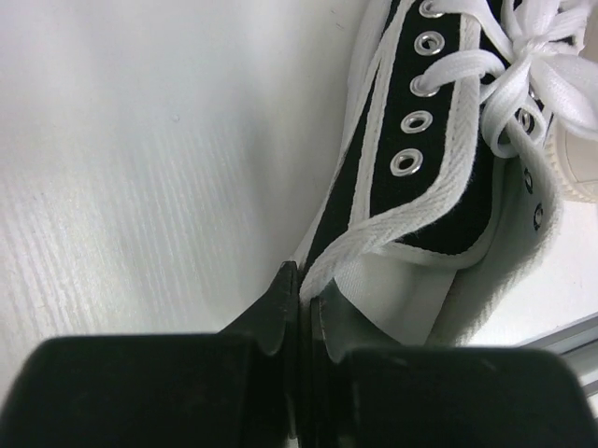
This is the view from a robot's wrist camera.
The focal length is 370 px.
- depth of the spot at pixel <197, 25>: 151 mm
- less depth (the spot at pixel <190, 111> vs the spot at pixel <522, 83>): the spot at pixel <522, 83>
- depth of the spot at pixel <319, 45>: 167 mm
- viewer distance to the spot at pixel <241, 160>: 164 mm
